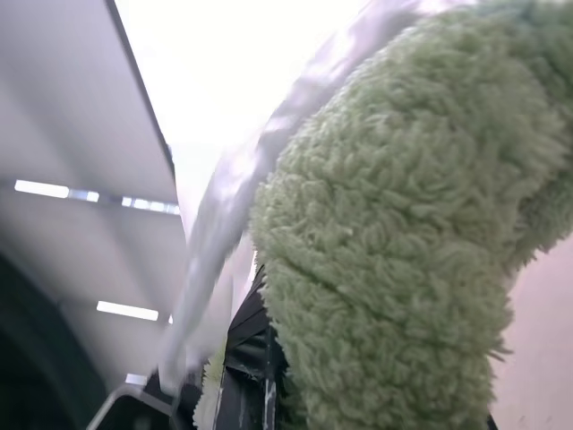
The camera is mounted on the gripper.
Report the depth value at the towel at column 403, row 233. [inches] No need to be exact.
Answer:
2 inches
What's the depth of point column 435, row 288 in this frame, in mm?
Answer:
50 millimeters
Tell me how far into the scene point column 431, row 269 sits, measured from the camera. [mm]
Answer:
51 millimeters
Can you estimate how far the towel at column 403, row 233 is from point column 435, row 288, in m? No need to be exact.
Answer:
0.01 meters
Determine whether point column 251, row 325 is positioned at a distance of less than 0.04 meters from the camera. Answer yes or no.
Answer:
No
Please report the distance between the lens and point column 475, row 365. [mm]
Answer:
51 millimeters
